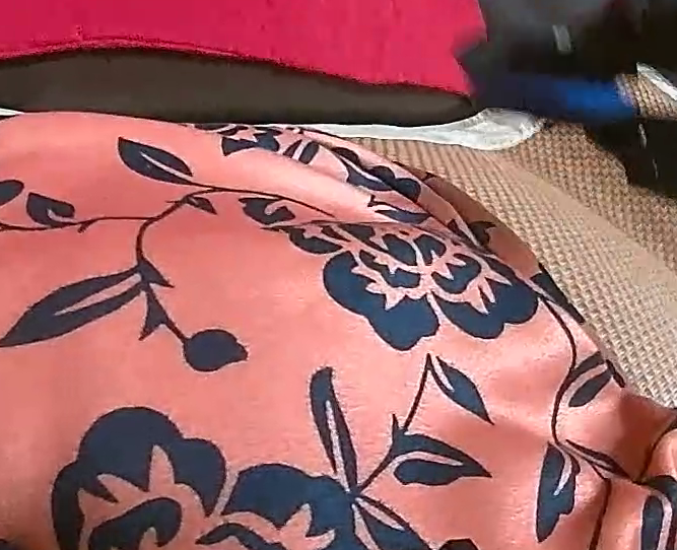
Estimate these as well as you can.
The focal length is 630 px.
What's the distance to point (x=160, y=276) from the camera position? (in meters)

Approximately 0.152 m.

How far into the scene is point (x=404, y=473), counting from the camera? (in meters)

0.128 m from the camera.

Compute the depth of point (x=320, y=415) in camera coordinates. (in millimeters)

Roughly 131 mm.

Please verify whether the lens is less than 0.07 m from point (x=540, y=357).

no

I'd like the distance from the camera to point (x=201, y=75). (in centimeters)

About 47.9 cm.

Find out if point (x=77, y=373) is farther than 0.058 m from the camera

yes

